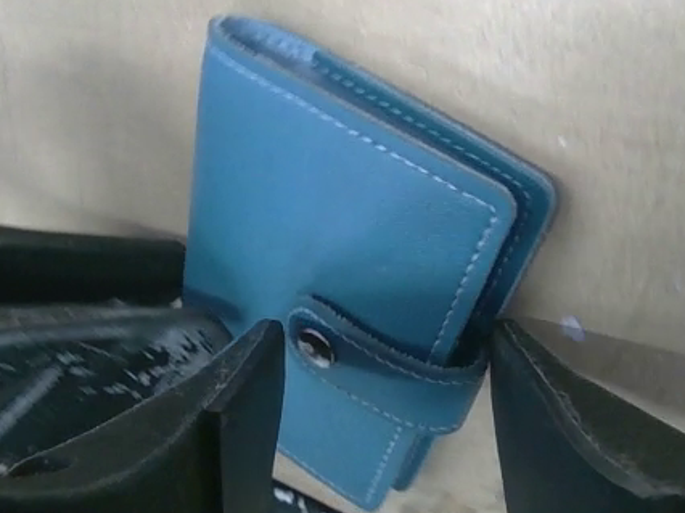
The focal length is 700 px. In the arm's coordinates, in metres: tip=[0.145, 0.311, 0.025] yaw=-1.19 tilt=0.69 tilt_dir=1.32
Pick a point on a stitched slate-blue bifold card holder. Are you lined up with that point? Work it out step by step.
Stitched slate-blue bifold card holder: pixel (372, 214)
Going straight down, the gripper lands at: (385, 333)
Gap right in the image: about -0.001 m
Gap up in the image: about 0.029 m
Image right, in the arm's axes = (cos(yaw), sin(yaw)) = (cos(-1.19), sin(-1.19)) = (0.372, -0.928)
Image up, in the arm's axes = (-sin(yaw), cos(yaw)) = (0.928, 0.372)
Move = gap right * image right + gap up * image up = -0.001 * (0.372, -0.928) + 0.029 * (0.928, 0.372) = (0.027, 0.012) m
Target = tip + move = (0.145, 0.311) + (0.027, 0.012) = (0.172, 0.323) m
Length of the move = sqrt(0.027^2 + 0.012^2) = 0.030 m
Lined up (within 0.02 m)? 0.030 >= 0.02, so no
